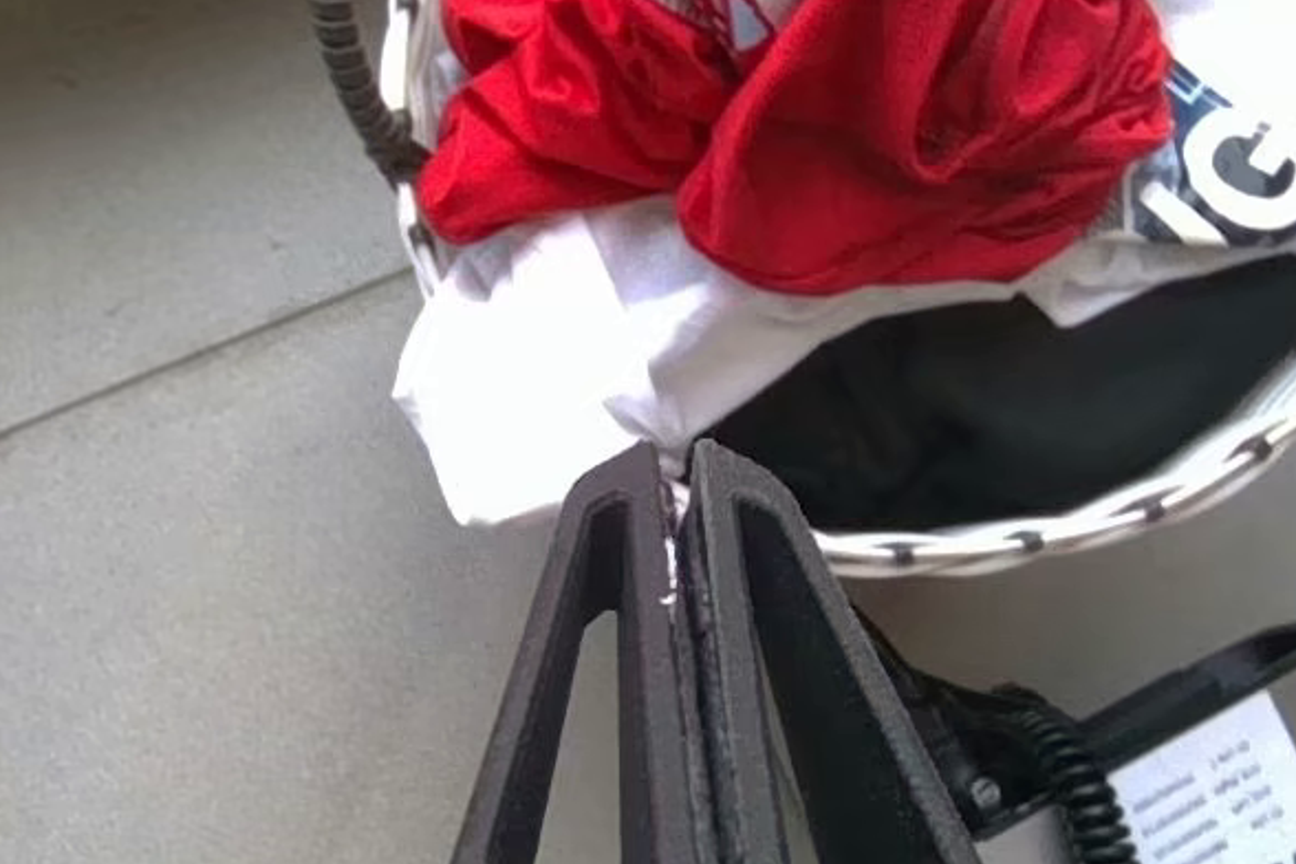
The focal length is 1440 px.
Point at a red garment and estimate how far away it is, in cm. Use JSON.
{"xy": [891, 146], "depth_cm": 41.4}
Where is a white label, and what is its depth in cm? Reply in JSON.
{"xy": [1235, 836], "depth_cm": 56.5}
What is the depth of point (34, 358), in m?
0.77
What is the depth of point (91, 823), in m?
0.76
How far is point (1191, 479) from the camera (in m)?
0.48
